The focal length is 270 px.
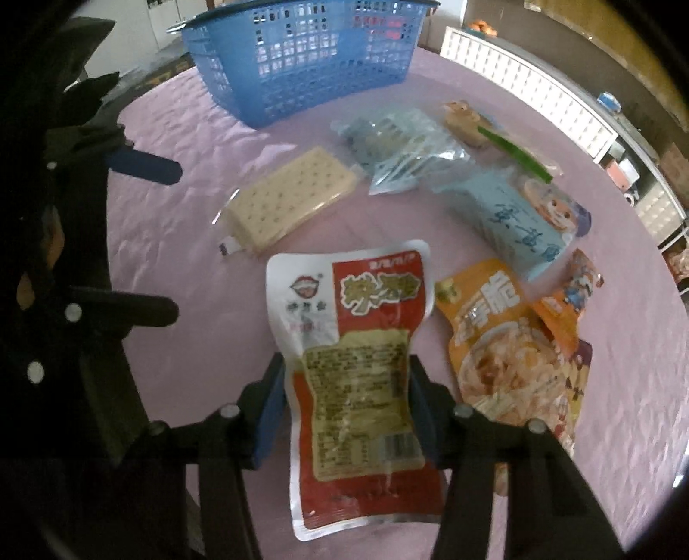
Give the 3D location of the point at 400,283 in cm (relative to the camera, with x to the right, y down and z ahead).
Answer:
(2.5, -0.4, 11.8)

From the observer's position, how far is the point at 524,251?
0.12m

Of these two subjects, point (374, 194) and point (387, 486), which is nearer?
point (387, 486)

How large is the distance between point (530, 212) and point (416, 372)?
11.3 centimetres

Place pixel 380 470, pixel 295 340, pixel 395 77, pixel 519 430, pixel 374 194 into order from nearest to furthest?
pixel 519 430 < pixel 380 470 < pixel 295 340 < pixel 374 194 < pixel 395 77

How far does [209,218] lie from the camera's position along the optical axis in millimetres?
153

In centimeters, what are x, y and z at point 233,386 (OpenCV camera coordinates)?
(-5.5, 4.6, 11.5)

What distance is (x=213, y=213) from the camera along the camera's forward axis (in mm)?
155

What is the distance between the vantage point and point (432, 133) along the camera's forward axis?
5.63 inches

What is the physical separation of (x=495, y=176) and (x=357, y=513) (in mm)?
193

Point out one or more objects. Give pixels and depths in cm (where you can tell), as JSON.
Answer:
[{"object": "blue basket", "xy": [302, 65]}, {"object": "red-and-white snack pouch", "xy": [358, 371], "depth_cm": 10.7}]

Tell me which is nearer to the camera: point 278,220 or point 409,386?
point 409,386

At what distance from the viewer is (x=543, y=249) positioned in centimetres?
11.2

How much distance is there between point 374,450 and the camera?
92 mm

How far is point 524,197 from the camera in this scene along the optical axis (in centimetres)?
12.6

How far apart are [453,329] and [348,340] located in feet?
0.18

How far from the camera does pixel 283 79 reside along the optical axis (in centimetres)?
15.1

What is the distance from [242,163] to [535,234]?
0.665ft
